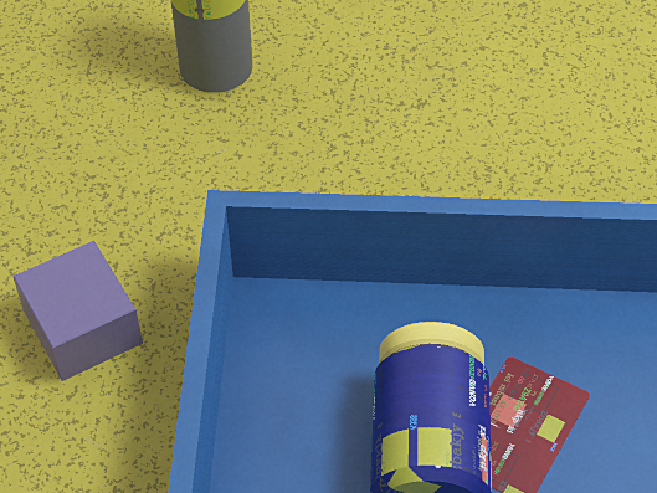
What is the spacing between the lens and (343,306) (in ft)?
2.945

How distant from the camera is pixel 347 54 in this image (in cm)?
103.8

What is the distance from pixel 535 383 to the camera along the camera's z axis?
0.861 meters

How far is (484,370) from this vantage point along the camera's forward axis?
81.1 cm

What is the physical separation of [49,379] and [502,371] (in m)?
0.276

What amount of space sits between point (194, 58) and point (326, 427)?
11.46 inches

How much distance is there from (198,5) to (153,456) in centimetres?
30.4

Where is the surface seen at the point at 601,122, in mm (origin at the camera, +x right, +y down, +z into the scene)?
(188, -86, 994)

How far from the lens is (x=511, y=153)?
97.8 centimetres

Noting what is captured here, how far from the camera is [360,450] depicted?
835mm

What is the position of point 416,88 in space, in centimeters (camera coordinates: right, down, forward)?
(6.3, -11.2, 101.6)

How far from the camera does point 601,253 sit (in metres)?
0.874

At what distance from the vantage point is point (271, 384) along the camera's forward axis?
86.3 cm

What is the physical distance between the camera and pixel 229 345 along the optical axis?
88.0 cm

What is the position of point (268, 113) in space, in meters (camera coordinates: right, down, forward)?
(-0.042, -0.094, 1.003)
